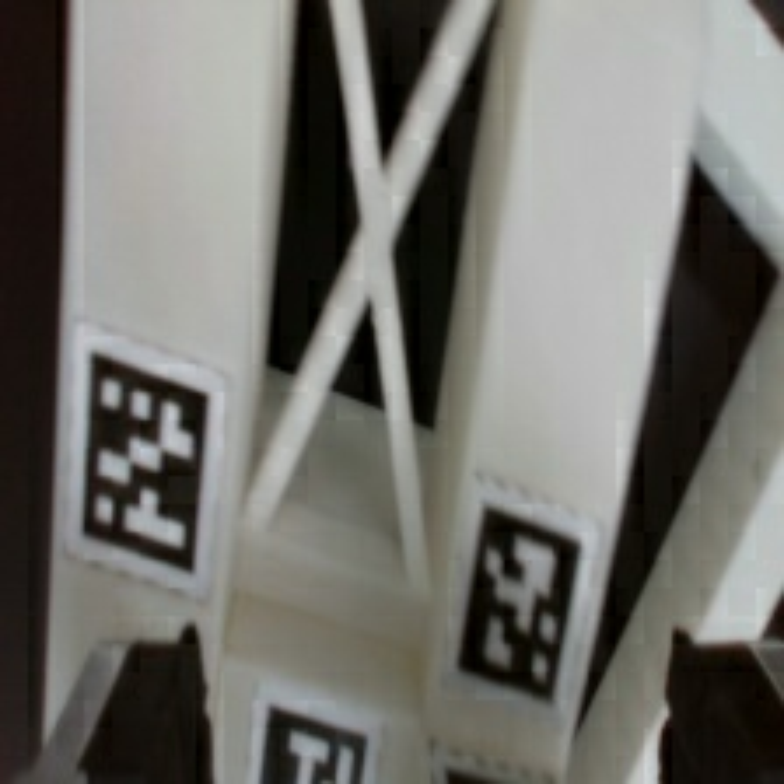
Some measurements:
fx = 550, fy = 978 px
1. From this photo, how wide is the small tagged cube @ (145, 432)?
2.5 centimetres
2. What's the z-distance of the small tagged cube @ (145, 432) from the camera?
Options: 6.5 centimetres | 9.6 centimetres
9.6 centimetres
